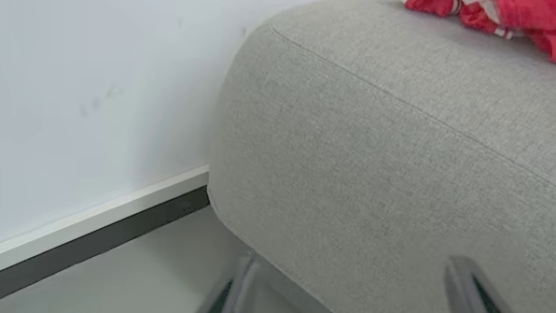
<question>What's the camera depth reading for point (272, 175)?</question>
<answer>~44.3 cm</answer>
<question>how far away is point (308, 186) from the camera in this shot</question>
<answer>~41.3 cm</answer>
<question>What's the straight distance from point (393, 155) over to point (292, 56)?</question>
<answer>~13.5 cm</answer>
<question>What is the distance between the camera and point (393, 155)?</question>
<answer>~35.5 cm</answer>
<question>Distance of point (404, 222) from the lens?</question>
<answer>~35.0 cm</answer>
